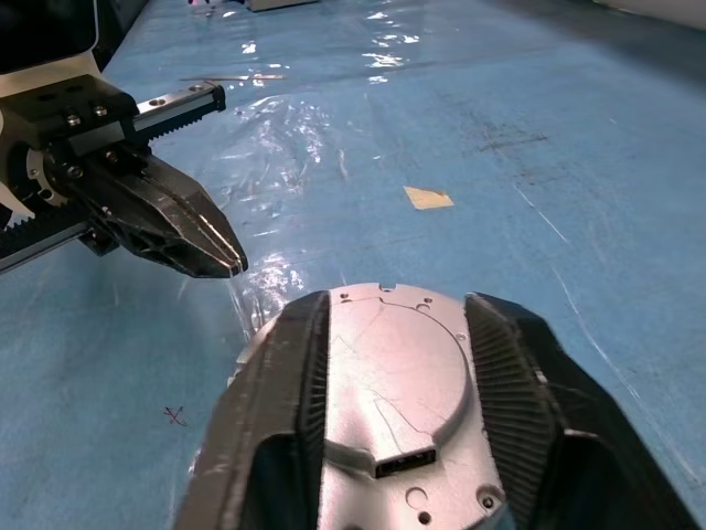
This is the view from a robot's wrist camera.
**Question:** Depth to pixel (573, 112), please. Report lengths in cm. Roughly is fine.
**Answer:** roughly 36 centimetres

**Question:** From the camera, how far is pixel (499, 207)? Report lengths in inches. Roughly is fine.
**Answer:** roughly 11 inches

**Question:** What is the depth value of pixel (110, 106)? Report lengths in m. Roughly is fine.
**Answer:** roughly 0.16 metres

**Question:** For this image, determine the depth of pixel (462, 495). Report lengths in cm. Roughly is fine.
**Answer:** roughly 10 centimetres

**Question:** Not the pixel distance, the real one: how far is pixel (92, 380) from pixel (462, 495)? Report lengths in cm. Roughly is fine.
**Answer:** roughly 17 centimetres

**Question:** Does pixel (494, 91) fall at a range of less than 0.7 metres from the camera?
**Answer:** yes

